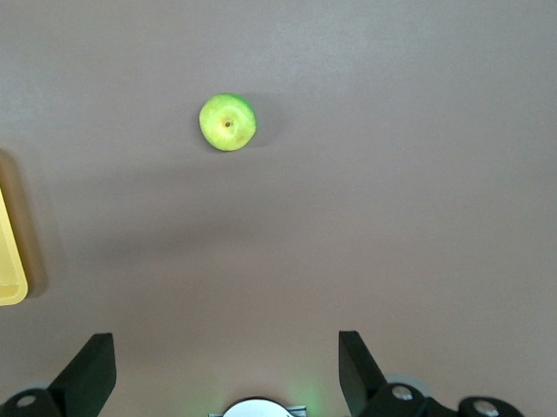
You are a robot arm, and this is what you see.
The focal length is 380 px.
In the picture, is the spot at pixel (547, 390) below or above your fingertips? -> below
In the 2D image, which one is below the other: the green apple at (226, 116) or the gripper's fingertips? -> the gripper's fingertips
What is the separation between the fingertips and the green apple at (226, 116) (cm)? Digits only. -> 39.4
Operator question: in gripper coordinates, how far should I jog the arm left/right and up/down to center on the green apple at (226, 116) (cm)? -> left: 2.0 / up: 13.3
